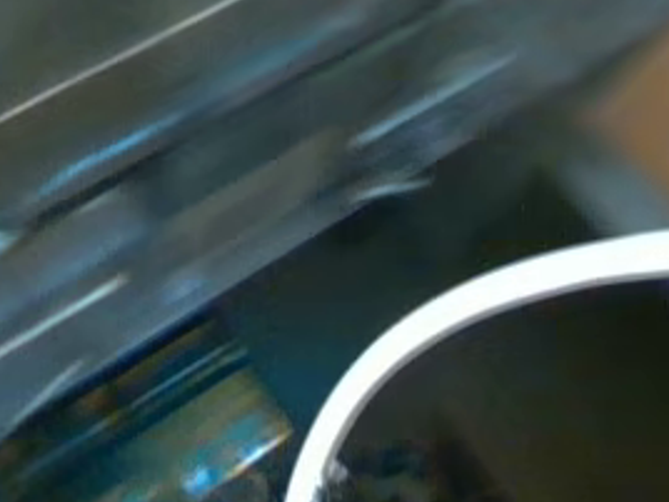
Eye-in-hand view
Estimate the distance between the camera and point (156,6).
a) 15.9 inches b) 26.4 inches c) 9.6 inches
a
What is the distance between the camera and point (567,201)?
a) 23.3 inches b) 33.9 inches c) 16.1 inches d) 11.1 inches
b
Which object lies further away from the lens, point (660,58) or point (38,181)?
a) point (38,181) b) point (660,58)
b
Which one's nearer, point (101,96) or point (56,38)?
a) point (56,38) b) point (101,96)
a
what depth is point (208,36) at
a) 12.4 inches b) 17.7 inches
b
dist point (38,181) to point (208,36)?
a) 5.2 inches b) 2.7 inches c) 9.8 inches
a
